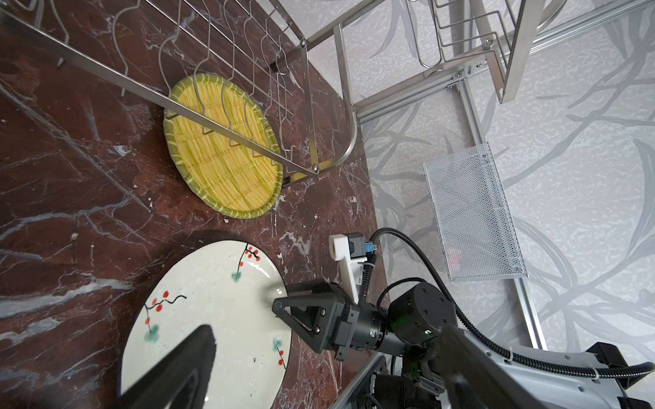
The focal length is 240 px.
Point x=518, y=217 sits 707 millimetres from the camera.
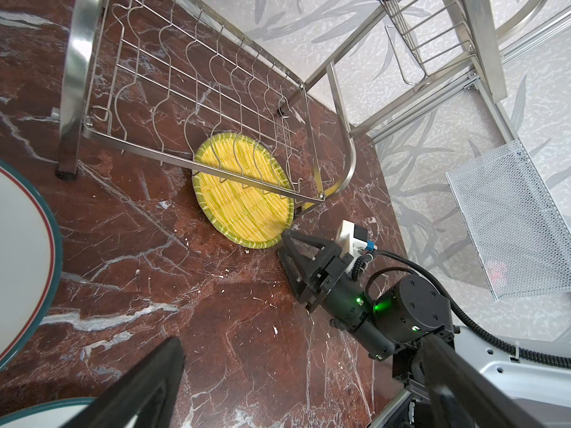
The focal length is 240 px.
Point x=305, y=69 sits 639 millimetres from the camera.
